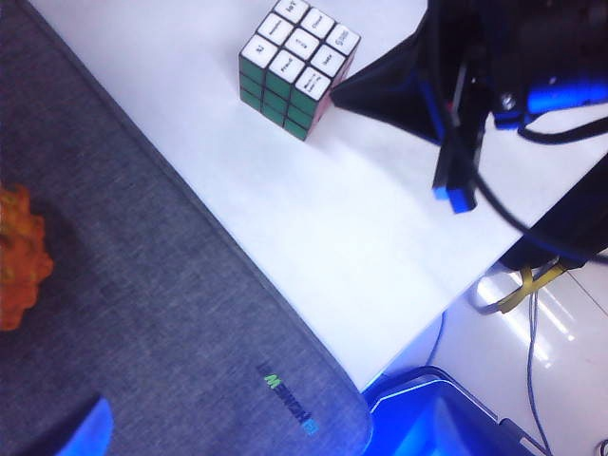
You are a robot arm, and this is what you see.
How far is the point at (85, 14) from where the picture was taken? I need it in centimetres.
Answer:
About 31.3 cm.
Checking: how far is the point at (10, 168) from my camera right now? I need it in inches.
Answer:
About 10.3 in.
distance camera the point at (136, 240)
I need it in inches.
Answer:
About 10.4 in.
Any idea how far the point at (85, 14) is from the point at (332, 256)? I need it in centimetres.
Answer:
About 24.9 cm.
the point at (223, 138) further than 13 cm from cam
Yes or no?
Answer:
Yes.
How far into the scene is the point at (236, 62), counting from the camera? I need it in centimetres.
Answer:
About 32.3 cm.
